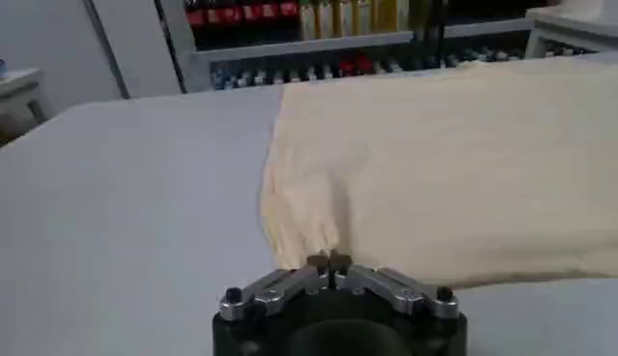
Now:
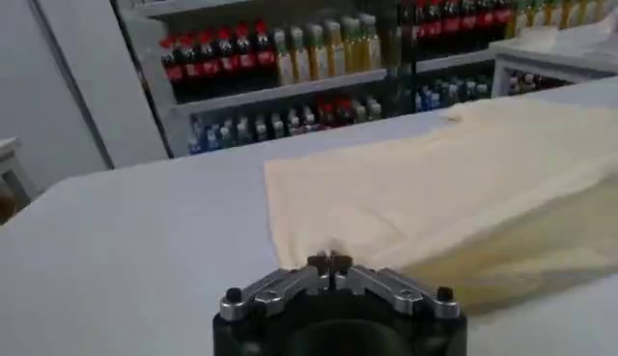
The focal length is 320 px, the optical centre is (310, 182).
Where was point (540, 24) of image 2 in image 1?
out of view
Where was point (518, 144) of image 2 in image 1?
[525, 105]
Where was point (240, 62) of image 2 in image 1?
[262, 12]
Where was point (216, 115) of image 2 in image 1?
[236, 66]
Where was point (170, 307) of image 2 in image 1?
[159, 213]
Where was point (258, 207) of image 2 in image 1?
[254, 141]
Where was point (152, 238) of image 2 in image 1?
[152, 159]
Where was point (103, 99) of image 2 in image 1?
[127, 42]
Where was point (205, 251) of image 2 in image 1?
[198, 172]
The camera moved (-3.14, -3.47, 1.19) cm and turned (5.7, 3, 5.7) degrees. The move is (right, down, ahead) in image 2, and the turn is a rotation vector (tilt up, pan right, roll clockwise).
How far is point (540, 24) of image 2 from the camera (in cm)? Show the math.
Same point in image 1: out of view, so can't triangulate
Depth by eye ≈ 131.3 cm
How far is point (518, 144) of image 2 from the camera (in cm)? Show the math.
Same point in image 1: (525, 105)
Lens distortion: small
Without the rotation = (525, 105) rotated by (-5.7, -3, -5.7) degrees = (491, 121)
Shift in x = 491 − 518 = -27 px
Pixels from centre = 491 − 310 = 181 px
Depth = (focal length × move right − pixels from centre × move ahead) / shift = (320 × (-3.14) − 181 × 1.19) / (-27) = (-1004.8 − 215.39) / (-27) = -1220.19 / (-27) = 45.2 cm
